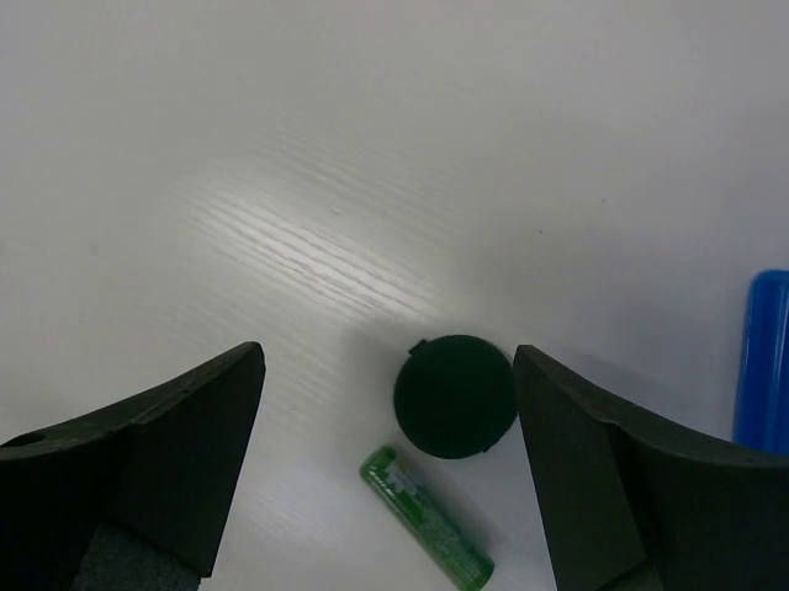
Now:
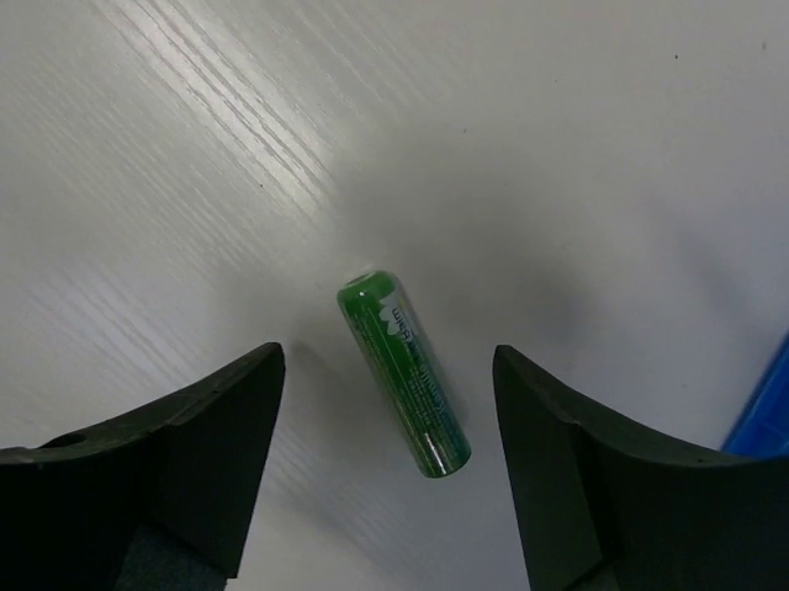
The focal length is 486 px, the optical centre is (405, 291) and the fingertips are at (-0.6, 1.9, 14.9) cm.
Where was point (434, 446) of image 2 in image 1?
[459, 569]
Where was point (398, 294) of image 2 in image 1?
[399, 460]
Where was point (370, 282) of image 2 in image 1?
[377, 457]
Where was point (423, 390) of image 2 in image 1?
[436, 528]
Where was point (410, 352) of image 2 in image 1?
[418, 501]
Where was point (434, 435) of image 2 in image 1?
[455, 560]
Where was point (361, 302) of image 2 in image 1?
[372, 473]
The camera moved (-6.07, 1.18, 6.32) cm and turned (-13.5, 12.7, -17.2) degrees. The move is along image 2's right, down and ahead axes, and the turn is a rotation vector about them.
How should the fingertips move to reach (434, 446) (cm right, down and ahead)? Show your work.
Same point in image 1: (459, 569)
Lens distortion: small
Corrected for the turn = (459, 569) rotated by (13.5, -12.7, 17.2) degrees = (290, 425)
Shift in x = 290 − 434 = -144 px
Pixels from centre = 290 − 405 = -115 px
Depth = (focal length × move right − pixels from centre × move ahead) ÷ shift = (486 × (-6.07) − (-115) × 6.32) ÷ (-144) = (-2950.02 − (-726.8)) ÷ (-144) = -2223.22 ÷ (-144) = 15.4 cm
Right of the camera = (x − centre x) × depth ÷ focal length = (434 − 405) × 15.4 ÷ 486 = 0.9 cm
Down from the camera = (y − centre y) × depth ÷ focal length = (446 − 291) × 15.4 ÷ 486 = 4.9 cm
Offset = (right, down, depth) − fingertips = (0.9, 4.9, 15.4) − (-0.6, 1.9, 14.9) = (1.5, 3.0, 0.5) cm
Would closing now pinch that exact spot? no
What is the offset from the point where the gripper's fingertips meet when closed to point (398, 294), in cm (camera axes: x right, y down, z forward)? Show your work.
Same point in image 1: (399, 460)
Lens distortion: small
Corrected for the turn = (399, 460) rotated by (13.5, -12.7, 17.2) degrees = (261, 319)
Shift in x = 261 − 398 = -137 px
Pixels from centre = 261 − 405 = -144 px
Depth = (focal length × move right − pixels from centre × move ahead) ÷ shift = (486 × (-6.07) − (-144) × 6.32) ÷ (-137) = (-2950.02 − (-910.08)) ÷ (-137) = -2039.94 ÷ (-137) = 14.9 cm
Right of the camera = (x − centre x) × depth ÷ focal length = (398 − 405) × 14.9 ÷ 486 = -0.2 cm
Down from the camera = (y − centre y) × depth ÷ focal length = (294 − 291) × 14.9 ÷ 486 = 0.1 cm
Offset = (right, down, depth) − fingertips = (-0.2, 0.1, 14.9) − (-0.6, 1.9, 14.9) = (0.4, -1.8, 0.0) cm
Would closing now pinch that exact spot? maybe
